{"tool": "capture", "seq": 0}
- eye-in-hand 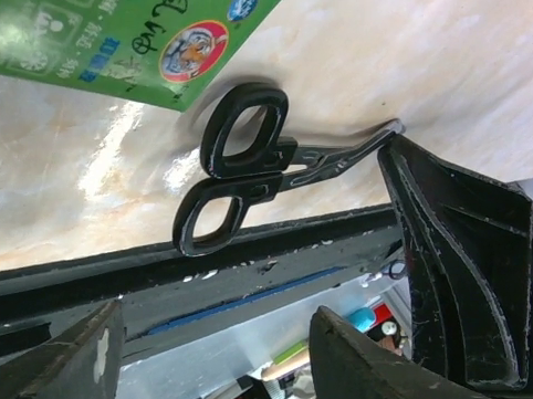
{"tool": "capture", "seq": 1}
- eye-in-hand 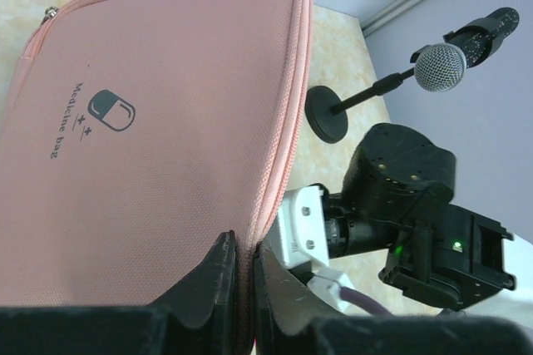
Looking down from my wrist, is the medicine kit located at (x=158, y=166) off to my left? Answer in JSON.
{"estimate": true}
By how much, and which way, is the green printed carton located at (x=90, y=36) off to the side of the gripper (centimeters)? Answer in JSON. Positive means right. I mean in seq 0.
{"right_cm": -2.0}
